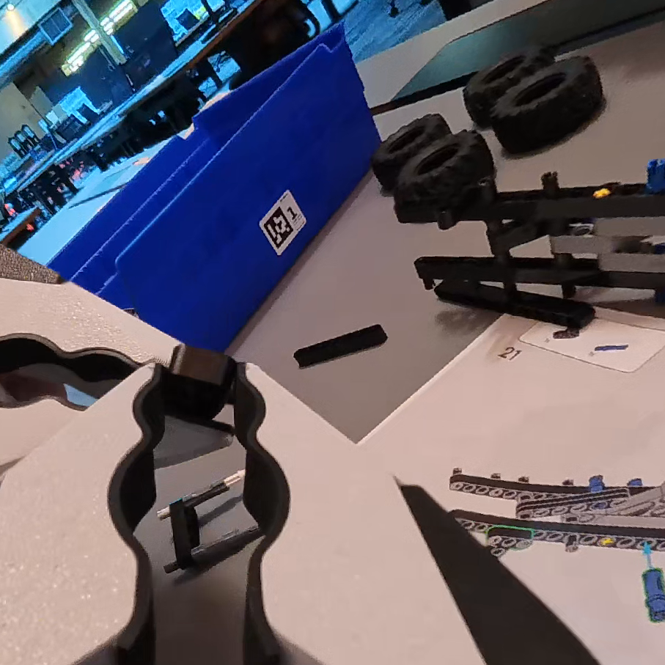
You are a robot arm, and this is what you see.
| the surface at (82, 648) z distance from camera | 0.059 m |
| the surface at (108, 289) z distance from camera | 0.537 m |
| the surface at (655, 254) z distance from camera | 0.242 m |
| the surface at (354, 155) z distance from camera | 0.522 m |
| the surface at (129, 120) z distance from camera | 4.046 m |
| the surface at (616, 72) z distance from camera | 0.429 m |
